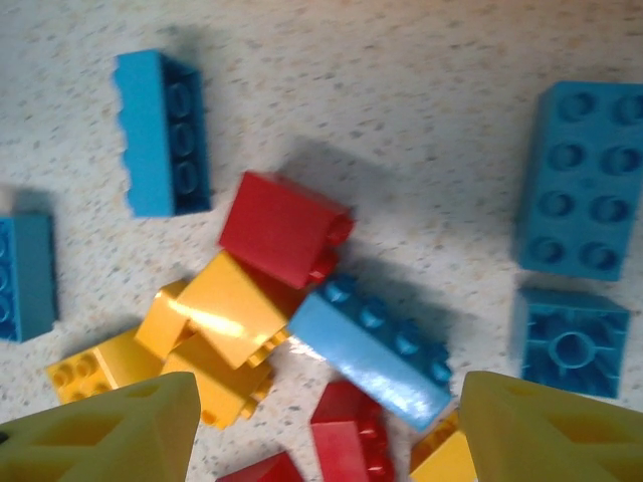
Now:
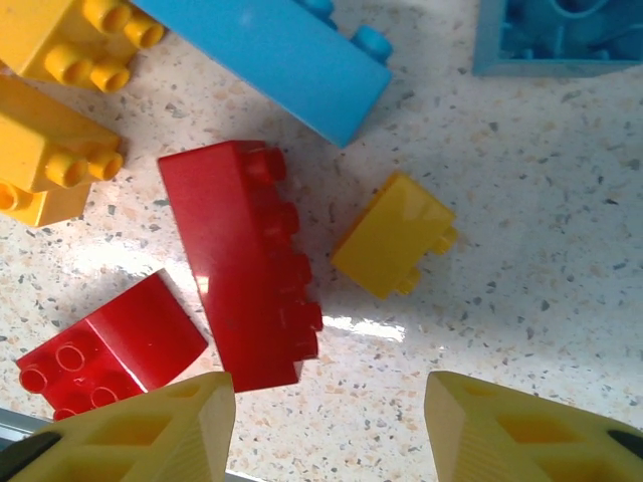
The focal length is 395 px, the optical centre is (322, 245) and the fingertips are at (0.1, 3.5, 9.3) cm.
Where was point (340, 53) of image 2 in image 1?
[419, 383]
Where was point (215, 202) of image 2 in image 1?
[342, 450]
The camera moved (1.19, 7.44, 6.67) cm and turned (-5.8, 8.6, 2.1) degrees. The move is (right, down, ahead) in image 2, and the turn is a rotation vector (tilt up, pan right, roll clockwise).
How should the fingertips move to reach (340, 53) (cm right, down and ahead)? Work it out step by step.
Same point in image 1: (419, 383)
Lens distortion: small
Without the rotation = (419, 383) rotated by (5.8, -8.6, -2.1) degrees = (360, 334)
Shift in y = 334 - 53 = 281 px
Pixels from centre = 334 - 245 = 89 px
Depth = (focal length * move down - pixels from centre * move ahead) / shift = (395 * 7.44 - 89 * 6.67) / 281 = (2938.8 - 593.63) / 281 = 2345.17 / 281 = 8.3 cm
Right of the camera = (x - centre x) * depth / focal length = (340 - 322) * 8.3 / 395 = 0.4 cm
Down from the camera = (y - centre y) * depth / focal length = (53 - 245) * 8.3 / 395 = -4.0 cm
From the fingertips = (right, down, depth) - fingertips = (0.4, -4.0, 8.3) - (0.1, 3.5, 9.3) = (0.3, -7.5, -1.0) cm
Between the fingers? no
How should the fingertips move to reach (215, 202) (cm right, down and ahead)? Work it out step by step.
Same point in image 1: (342, 450)
Lens distortion: small
Without the rotation = (342, 450) rotated by (5.8, -8.6, -2.1) degrees = (289, 402)
Shift in y = 402 - 202 = 200 px
Pixels from centre = 402 - 245 = 157 px
Depth = (focal length * move down - pixels from centre * move ahead) / shift = (395 * 7.44 - 157 * 6.67) / 200 = (2938.8 - 1047.19) / 200 = 1891.61 / 200 = 9.5 cm
Right of the camera = (x - centre x) * depth / focal length = (215 - 322) * 9.5 / 395 = -2.6 cm
Down from the camera = (y - centre y) * depth / focal length = (202 - 245) * 9.5 / 395 = -1.0 cm
From the fingertips = (right, down, depth) - fingertips = (-2.6, -1.0, 9.5) - (0.1, 3.5, 9.3) = (-2.7, -4.5, 0.2) cm
Between the fingers? no
